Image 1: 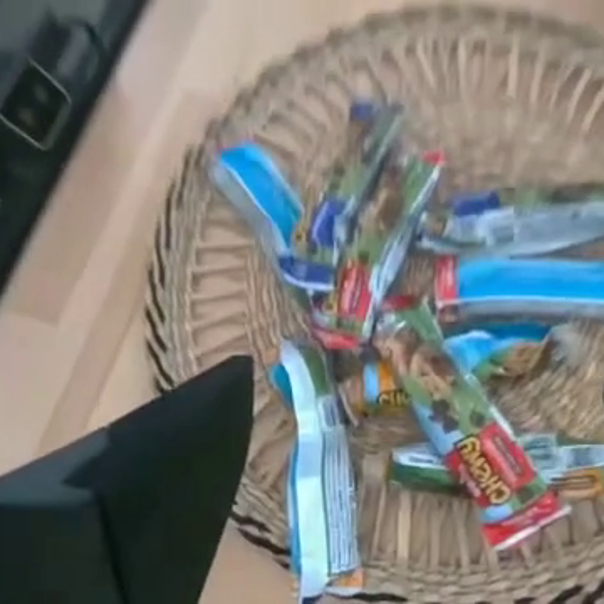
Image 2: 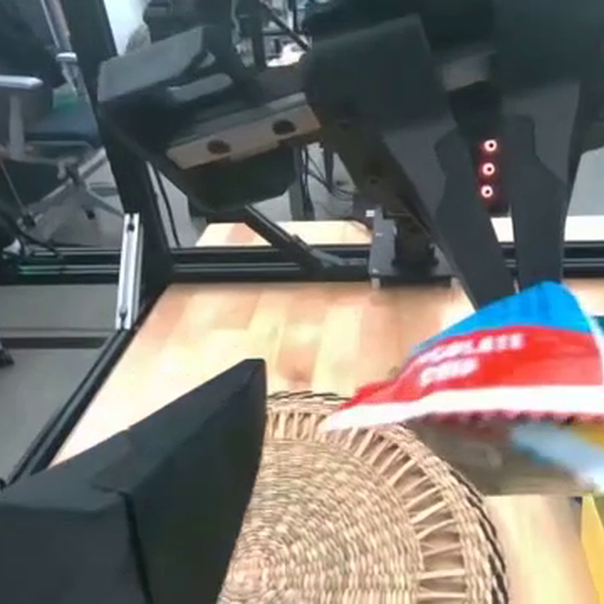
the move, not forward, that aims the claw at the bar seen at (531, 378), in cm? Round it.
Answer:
Move 1cm right and 2cm up to align with the bar seen at (531, 378).
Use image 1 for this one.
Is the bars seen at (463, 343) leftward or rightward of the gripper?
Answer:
I'd say right.
